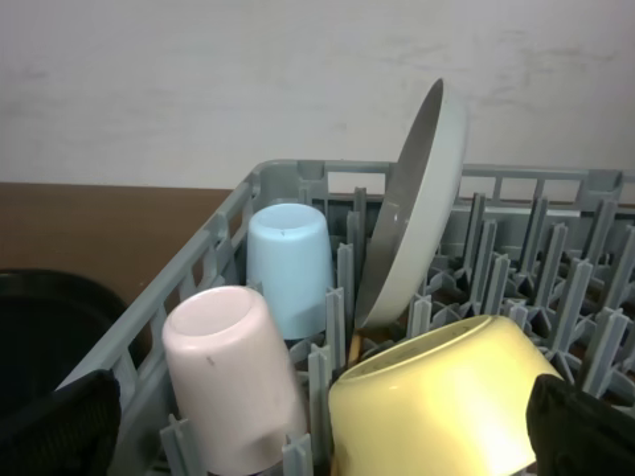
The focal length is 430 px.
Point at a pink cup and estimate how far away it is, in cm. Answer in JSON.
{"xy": [238, 396], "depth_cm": 21.7}
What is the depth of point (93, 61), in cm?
60.0
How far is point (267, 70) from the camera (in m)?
0.567
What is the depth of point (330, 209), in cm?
45.8
